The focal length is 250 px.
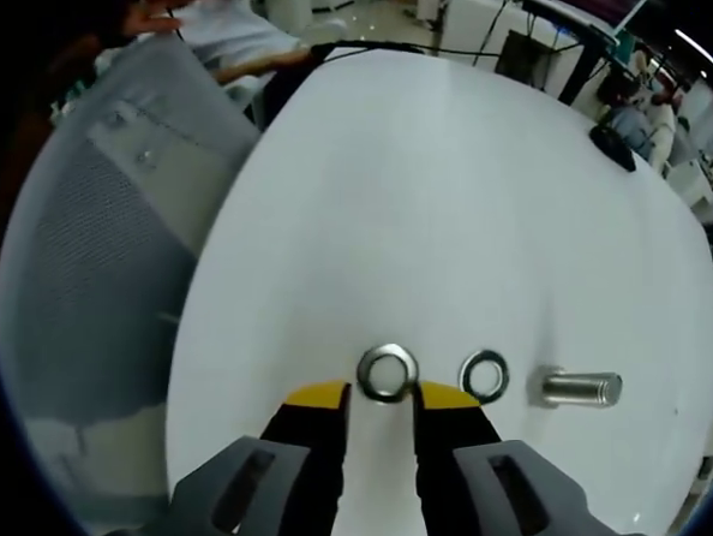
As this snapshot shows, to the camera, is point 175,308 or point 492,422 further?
point 175,308

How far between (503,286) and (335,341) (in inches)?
4.54

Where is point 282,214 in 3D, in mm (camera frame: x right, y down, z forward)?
(-53, -38, 176)

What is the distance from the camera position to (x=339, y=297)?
0.503 ft

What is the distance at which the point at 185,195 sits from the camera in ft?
0.605

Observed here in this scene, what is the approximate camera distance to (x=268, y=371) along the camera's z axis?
0.455 feet

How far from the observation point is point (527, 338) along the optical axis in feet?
0.451

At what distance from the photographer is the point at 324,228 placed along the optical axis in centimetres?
17.0

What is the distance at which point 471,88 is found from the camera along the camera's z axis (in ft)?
0.774

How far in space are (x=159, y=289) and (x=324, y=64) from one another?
1.086 feet

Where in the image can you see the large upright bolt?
(580, 388)

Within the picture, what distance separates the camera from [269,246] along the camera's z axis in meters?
0.167

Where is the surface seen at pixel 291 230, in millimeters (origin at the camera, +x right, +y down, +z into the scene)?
(-45, -26, 171)

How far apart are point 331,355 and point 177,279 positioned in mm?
149

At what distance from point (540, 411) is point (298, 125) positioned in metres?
0.310

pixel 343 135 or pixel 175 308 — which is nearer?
pixel 175 308

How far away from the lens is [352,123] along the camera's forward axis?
209 millimetres

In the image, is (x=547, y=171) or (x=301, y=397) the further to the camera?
(x=547, y=171)
